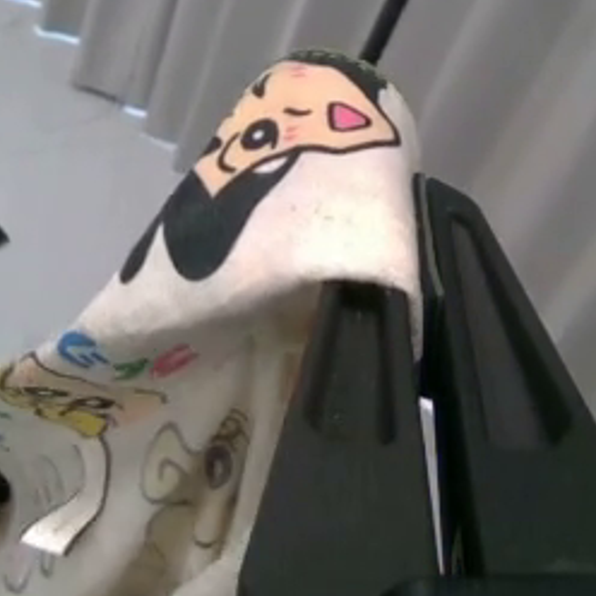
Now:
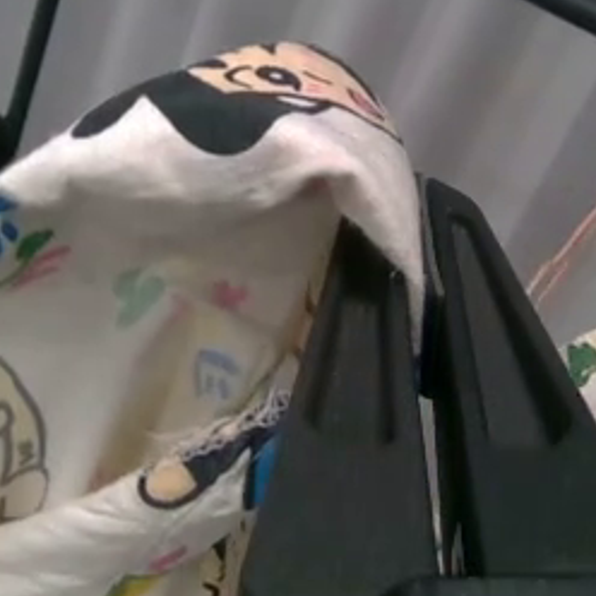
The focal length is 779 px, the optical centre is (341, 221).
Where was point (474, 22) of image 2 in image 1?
out of view
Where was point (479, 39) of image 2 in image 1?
out of view
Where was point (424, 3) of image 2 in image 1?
out of view
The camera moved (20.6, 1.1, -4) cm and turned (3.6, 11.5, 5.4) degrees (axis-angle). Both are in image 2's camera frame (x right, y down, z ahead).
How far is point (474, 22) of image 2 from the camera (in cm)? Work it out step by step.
Match in image 1: out of view, so can't triangulate
Depth by eye ≈ 117.1 cm
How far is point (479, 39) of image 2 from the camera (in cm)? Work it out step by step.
Match in image 1: out of view, so can't triangulate
Depth by eye ≈ 117.2 cm
